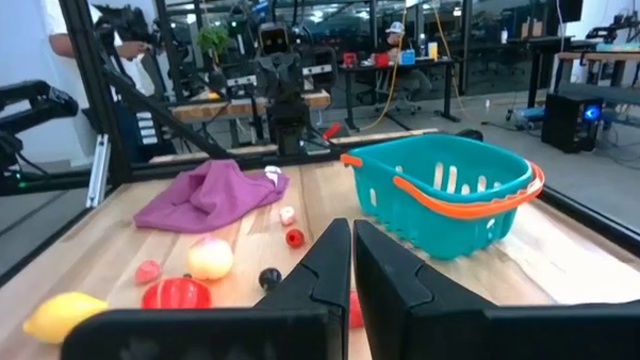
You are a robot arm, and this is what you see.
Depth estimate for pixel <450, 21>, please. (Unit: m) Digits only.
4.37
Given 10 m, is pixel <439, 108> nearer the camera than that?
Yes
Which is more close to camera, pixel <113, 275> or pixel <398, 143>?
pixel <113, 275>
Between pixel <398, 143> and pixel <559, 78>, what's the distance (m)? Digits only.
4.07
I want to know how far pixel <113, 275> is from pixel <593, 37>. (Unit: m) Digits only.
4.65
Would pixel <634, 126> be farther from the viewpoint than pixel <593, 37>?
No
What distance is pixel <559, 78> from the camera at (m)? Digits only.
3.62
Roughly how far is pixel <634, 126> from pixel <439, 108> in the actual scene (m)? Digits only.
2.47
